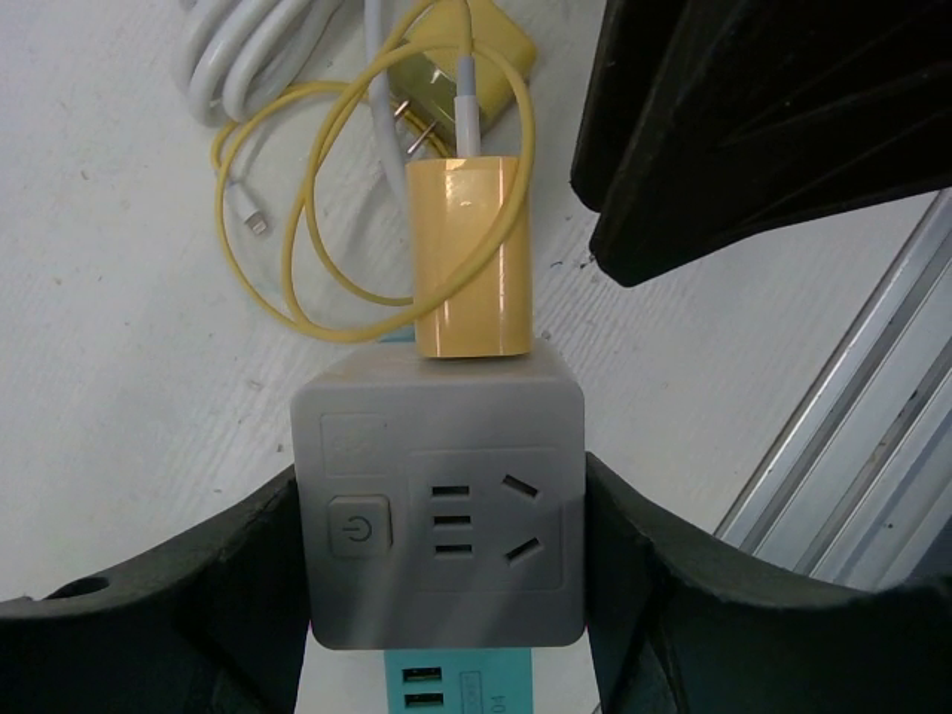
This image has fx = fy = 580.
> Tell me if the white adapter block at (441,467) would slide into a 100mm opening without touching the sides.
Yes
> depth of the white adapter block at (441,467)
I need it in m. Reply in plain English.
The white adapter block at (441,467) has a depth from the camera of 0.116m.
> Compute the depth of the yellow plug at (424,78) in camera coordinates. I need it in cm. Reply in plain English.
From the viewpoint of this photo, the yellow plug at (424,78) is 20.7cm away.
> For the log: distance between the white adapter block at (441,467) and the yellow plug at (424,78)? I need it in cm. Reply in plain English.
The 3D distance between the white adapter block at (441,467) and the yellow plug at (424,78) comes to 15.3cm.
